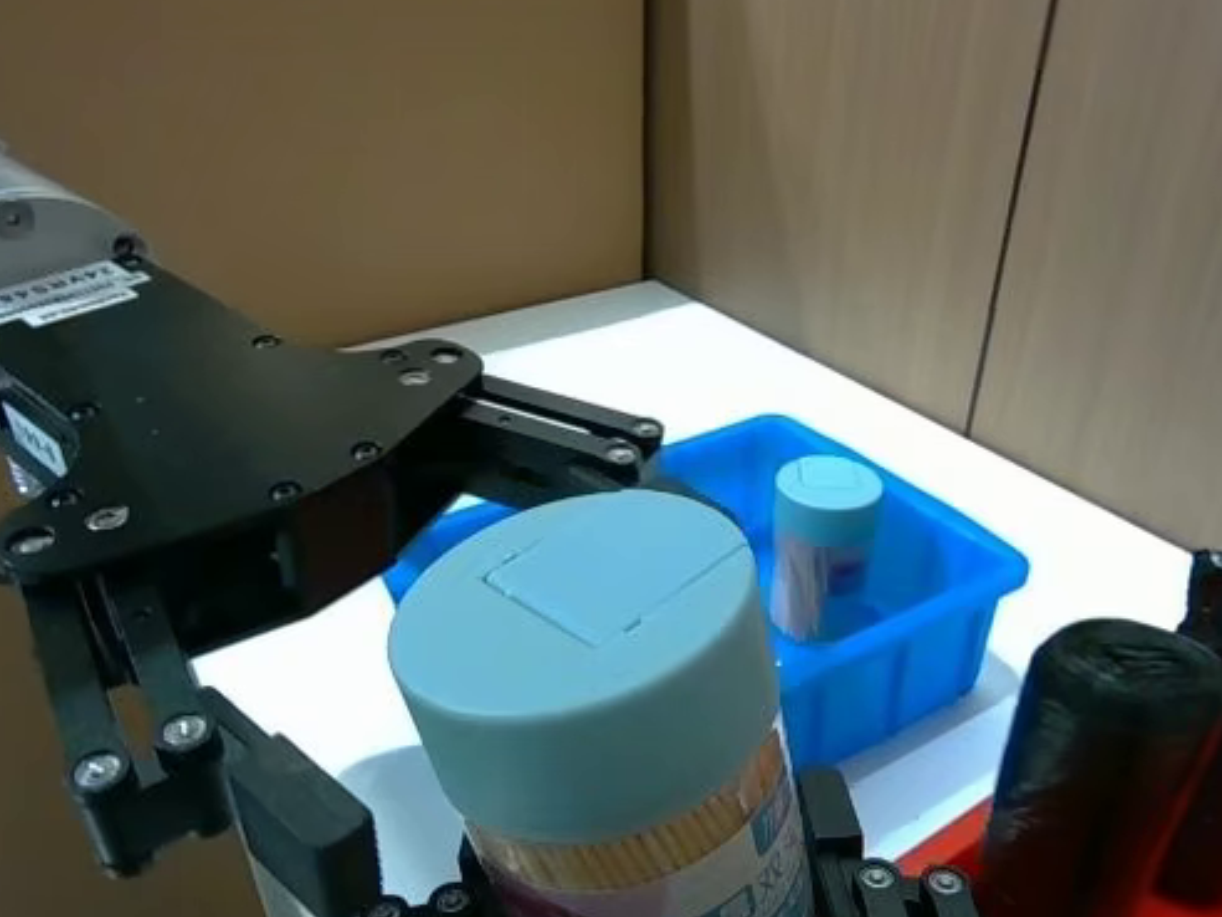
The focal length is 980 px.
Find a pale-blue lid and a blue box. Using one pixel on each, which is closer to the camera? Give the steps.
Pale-blue lid: pixel (582, 662), depth ≈ 10.8 cm
Blue box: pixel (853, 692), depth ≈ 39.7 cm
Compare the depths: 10.8 < 39.7
Answer: pale-blue lid
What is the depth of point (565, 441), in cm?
18.1
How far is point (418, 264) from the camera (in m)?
0.804
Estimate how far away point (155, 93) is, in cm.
63.8
